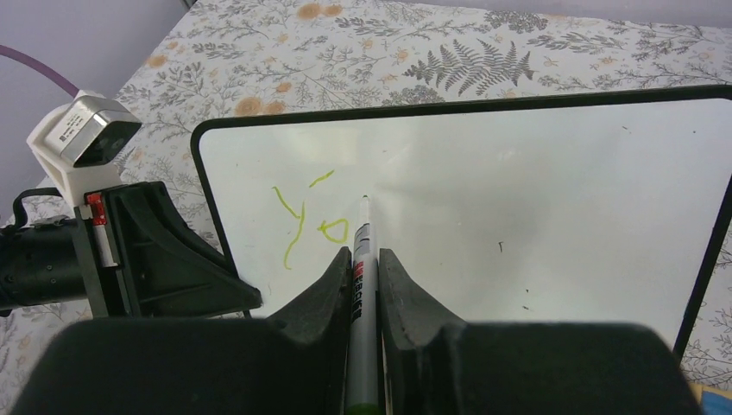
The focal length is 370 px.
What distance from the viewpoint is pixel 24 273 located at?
0.796ft

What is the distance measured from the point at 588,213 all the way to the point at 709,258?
6.6 centimetres

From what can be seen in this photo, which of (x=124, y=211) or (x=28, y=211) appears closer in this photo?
(x=124, y=211)

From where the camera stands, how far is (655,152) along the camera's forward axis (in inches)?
7.01

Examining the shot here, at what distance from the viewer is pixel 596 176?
0.628ft

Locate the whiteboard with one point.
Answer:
[535, 190]

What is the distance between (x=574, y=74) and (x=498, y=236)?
12.37 inches

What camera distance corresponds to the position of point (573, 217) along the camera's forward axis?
0.203 m

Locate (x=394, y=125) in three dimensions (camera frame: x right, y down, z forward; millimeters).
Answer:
(14, -48, 210)

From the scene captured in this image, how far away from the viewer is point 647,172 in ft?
0.599

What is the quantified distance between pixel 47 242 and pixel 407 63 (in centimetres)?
41.7

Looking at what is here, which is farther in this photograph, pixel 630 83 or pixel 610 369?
pixel 630 83

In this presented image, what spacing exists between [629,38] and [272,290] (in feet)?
1.612

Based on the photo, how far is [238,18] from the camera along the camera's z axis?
23.93 inches

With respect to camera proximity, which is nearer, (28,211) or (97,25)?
(28,211)

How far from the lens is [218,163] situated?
24.0cm

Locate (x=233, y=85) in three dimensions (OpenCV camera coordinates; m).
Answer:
(-0.195, -0.181, 0.532)

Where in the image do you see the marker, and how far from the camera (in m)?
[360,328], 0.101 m

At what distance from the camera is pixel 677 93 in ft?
0.542
